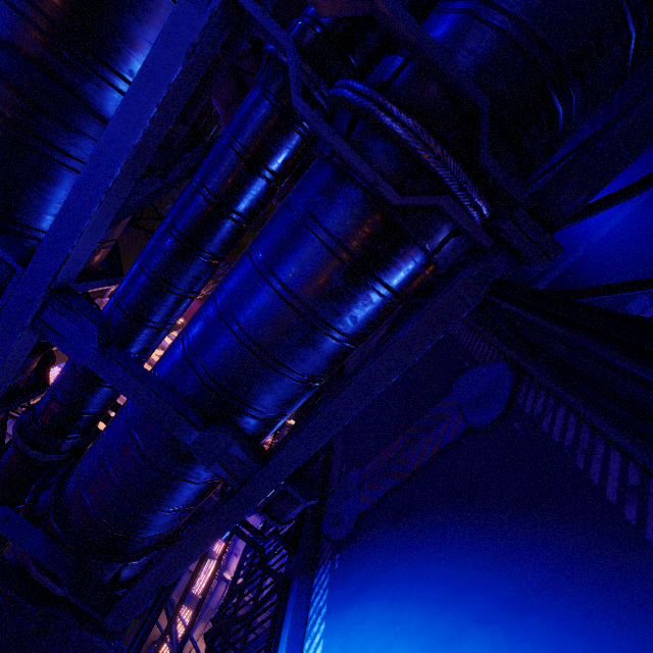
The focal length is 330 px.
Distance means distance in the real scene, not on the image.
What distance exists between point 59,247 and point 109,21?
60.5 inches

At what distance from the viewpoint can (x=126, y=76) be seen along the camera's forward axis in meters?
2.39

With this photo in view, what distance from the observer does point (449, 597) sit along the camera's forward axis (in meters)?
2.34

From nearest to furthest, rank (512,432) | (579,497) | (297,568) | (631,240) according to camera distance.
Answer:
1. (579,497)
2. (512,432)
3. (297,568)
4. (631,240)

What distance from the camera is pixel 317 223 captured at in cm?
229

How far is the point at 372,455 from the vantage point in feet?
15.3

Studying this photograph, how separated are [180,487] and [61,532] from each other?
4.50 ft

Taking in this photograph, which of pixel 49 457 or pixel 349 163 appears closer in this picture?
pixel 349 163

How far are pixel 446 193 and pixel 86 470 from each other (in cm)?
406

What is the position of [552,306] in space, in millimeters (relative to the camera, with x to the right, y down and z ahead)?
(908, -80, 1312)

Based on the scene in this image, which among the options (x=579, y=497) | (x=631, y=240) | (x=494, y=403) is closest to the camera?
(x=579, y=497)

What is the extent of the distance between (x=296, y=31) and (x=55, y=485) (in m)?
4.91

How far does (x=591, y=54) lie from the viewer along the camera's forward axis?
1890 mm

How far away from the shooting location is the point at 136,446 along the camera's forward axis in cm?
294

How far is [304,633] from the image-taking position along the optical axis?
3215 millimetres

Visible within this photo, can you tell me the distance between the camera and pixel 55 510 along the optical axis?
332cm

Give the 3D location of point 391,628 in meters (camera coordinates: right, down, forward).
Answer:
(0.50, 2.33, 2.53)

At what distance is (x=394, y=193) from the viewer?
1.89m

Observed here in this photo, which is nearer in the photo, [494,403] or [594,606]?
[594,606]

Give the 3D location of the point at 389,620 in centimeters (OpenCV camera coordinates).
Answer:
(50, 233, 258)

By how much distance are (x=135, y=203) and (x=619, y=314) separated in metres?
3.31

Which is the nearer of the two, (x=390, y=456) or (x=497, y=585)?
(x=497, y=585)

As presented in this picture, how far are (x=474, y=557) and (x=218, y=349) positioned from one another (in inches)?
97.4
